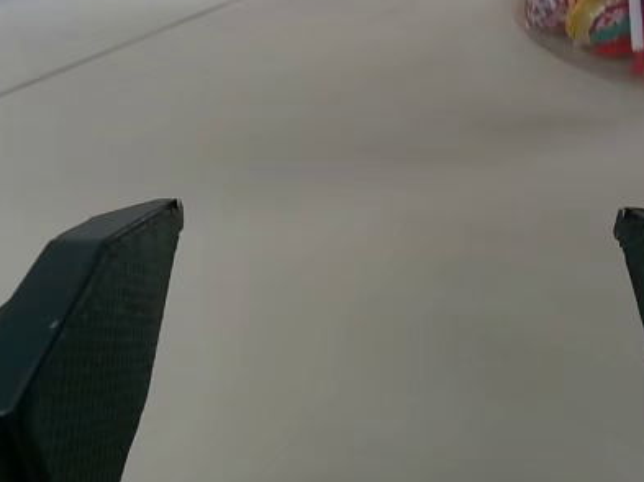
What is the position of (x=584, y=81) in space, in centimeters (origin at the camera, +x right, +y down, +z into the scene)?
(9.2, -5.6, 22.0)

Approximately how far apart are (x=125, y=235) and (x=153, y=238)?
0.011m

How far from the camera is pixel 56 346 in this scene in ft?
0.207

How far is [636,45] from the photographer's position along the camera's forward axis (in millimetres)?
223

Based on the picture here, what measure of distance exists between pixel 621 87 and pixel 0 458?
0.215 m

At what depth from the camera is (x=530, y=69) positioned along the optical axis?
228mm

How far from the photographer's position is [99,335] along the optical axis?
0.071 meters

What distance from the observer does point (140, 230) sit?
0.085 meters

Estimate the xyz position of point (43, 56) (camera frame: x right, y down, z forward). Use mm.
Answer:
(-124, -83, 289)

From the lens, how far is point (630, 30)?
0.224m

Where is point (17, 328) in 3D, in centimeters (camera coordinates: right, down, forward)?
(-2.9, 0.8, 6.4)

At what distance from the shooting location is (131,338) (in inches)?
3.22

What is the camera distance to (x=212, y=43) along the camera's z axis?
0.278 meters

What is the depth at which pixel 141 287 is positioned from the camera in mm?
86
